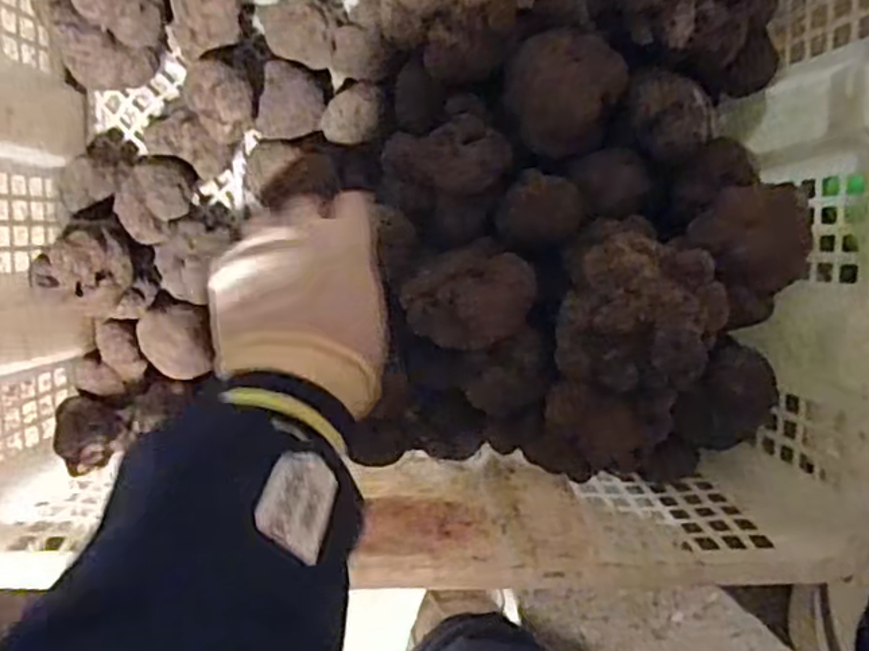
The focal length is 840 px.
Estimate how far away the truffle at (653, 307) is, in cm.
45.8
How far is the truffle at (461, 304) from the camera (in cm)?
48.6
